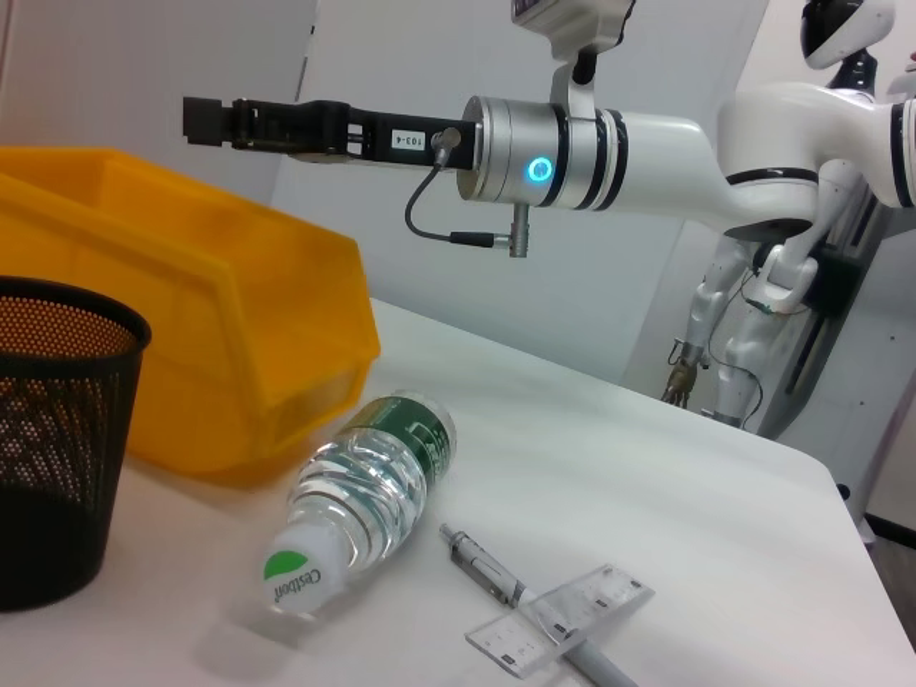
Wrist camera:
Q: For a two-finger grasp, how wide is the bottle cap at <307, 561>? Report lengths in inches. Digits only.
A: 1.3
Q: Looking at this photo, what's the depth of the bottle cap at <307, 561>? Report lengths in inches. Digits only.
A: 13.6
